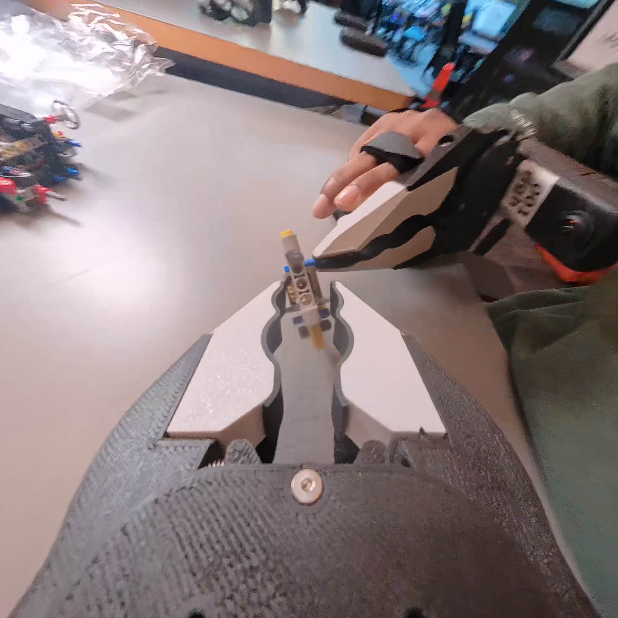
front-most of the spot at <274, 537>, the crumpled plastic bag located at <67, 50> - the spot at <274, 537>
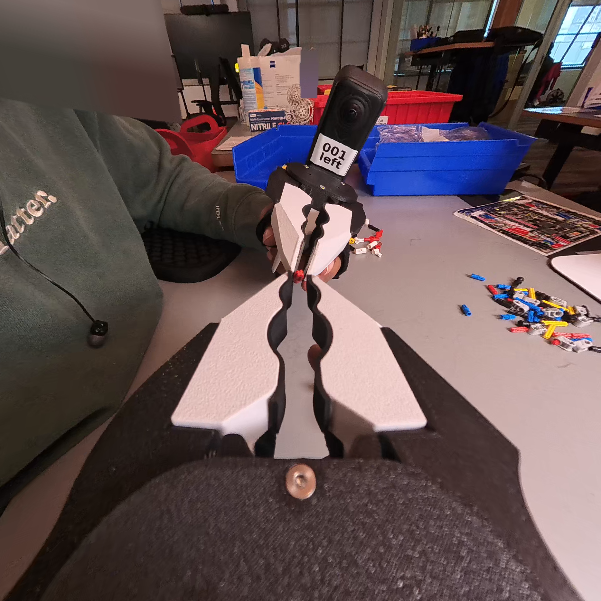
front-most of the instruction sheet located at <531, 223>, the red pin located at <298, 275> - the red pin
